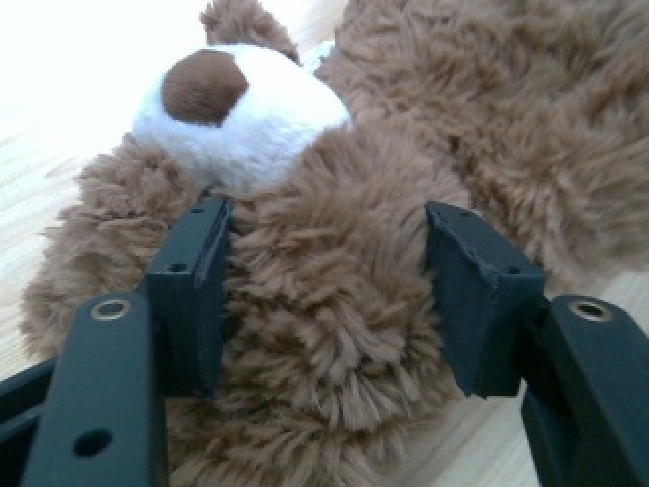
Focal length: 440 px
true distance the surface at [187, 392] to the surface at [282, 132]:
6.4 centimeters
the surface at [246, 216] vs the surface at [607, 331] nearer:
the surface at [607, 331]
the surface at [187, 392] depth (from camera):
8.0 centimeters
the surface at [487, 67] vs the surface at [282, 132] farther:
the surface at [487, 67]
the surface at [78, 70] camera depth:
28.7 centimeters
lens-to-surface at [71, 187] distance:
22.7 centimeters
